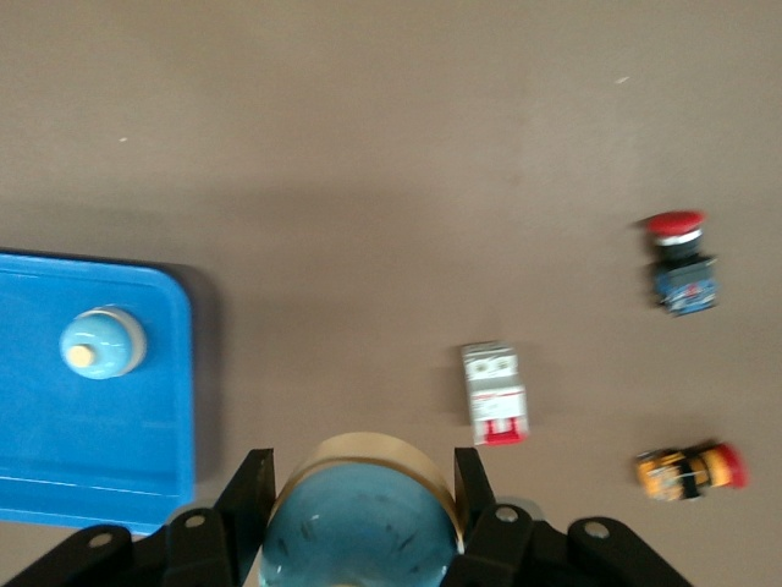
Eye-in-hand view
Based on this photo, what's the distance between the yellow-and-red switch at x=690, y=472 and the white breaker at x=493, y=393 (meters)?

0.205

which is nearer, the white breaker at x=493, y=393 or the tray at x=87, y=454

white breaker

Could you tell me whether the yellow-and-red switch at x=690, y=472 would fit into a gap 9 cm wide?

yes

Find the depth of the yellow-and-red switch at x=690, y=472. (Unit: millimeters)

408

